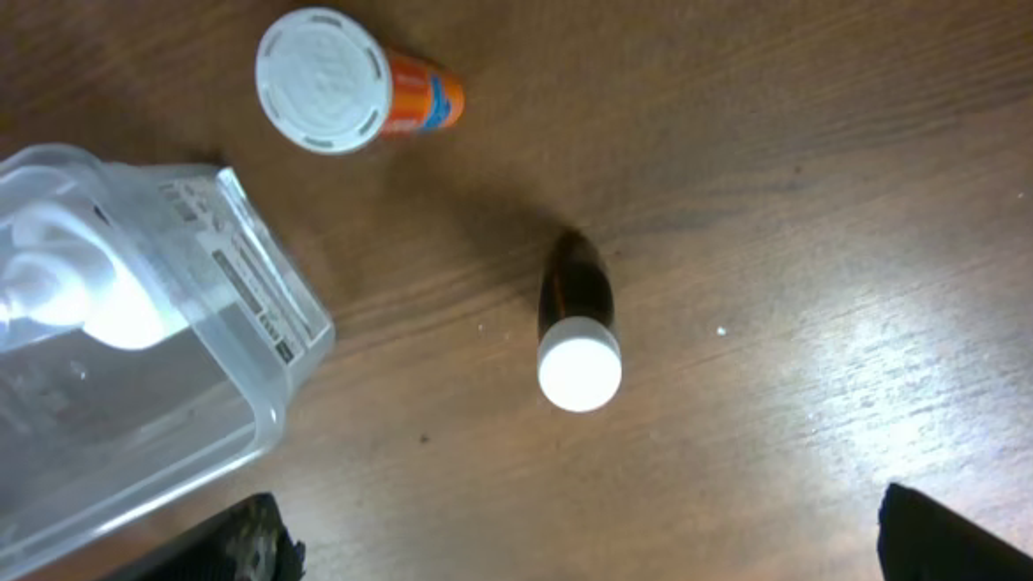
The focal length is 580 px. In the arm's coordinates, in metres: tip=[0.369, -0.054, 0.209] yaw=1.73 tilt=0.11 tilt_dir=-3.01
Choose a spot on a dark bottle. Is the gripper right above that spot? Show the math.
Dark bottle: pixel (578, 347)
Where the gripper would land: (560, 301)
Gap right in the picture ~ 0.007 m
Gap up in the picture ~ -0.009 m
Picture right, in the arm's axes = (cos(yaw), sin(yaw)) = (cos(1.73), sin(1.73)) = (-0.159, 0.987)
Picture up, in the arm's axes = (-sin(yaw), cos(yaw)) = (-0.987, -0.159)
Move = gap right * picture right + gap up * picture up = 0.007 * (-0.159, 0.987) + (-0.009) * (-0.987, -0.159) = (0.008, 0.008) m
New position = tip + move = (0.369, -0.054) + (0.008, 0.008) = (0.377, -0.046) m
Length of the move = sqrt(0.008**2 + 0.008**2) = 0.011 m
Lined up (within 0.02 m)? 0.011 < 0.02, so yes
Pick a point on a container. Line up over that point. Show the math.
Container: pixel (166, 327)
Where the gripper would land: (560, 301)
Gap right in the picture ~ -0.148 m
Gap up in the picture ~ -0.009 m
Picture right, in the arm's axes = (cos(yaw), sin(yaw)) = (cos(1.73), sin(1.73)) = (-0.159, 0.987)
Picture up, in the arm's axes = (-sin(yaw), cos(yaw)) = (-0.987, -0.159)
Move = gap right * picture right + gap up * picture up = -0.148 * (-0.159, 0.987) + (-0.009) * (-0.987, -0.159) = (0.032, -0.145) m
New position = tip + move = (0.369, -0.054) + (0.032, -0.145) = (0.401, -0.199) m
Length of the move = sqrt(0.032**2 + (-0.145)**2) = 0.148 m
Already lined up (within 0.02 m)? 0.148 >= 0.02, so no
